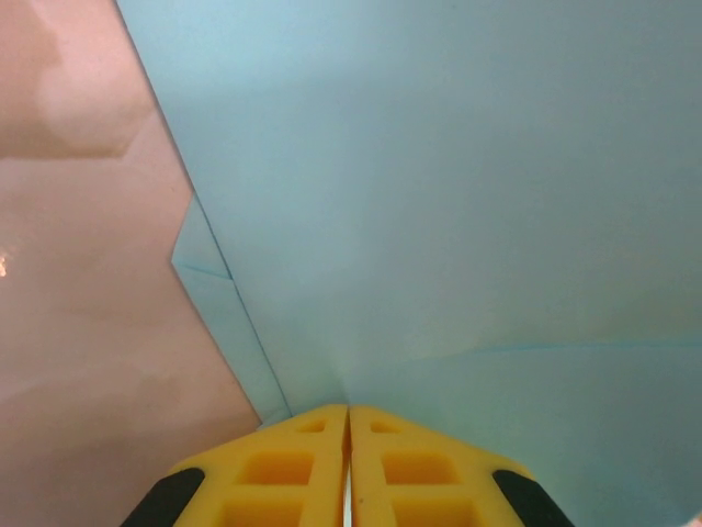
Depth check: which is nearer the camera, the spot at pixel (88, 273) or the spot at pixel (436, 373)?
spot at pixel (88, 273)

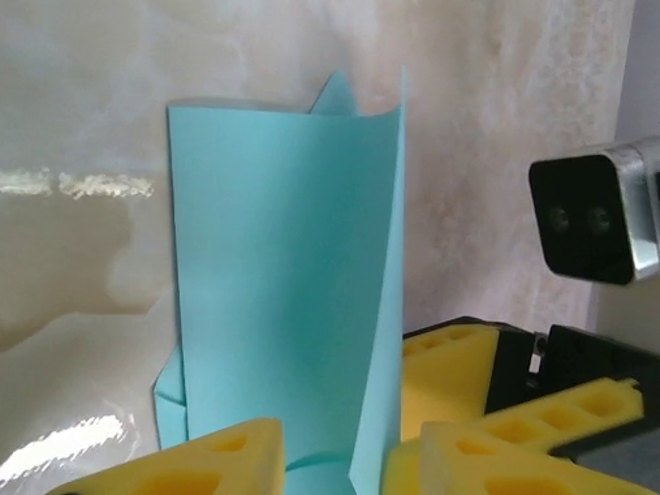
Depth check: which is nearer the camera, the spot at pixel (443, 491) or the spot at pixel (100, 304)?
spot at pixel (443, 491)

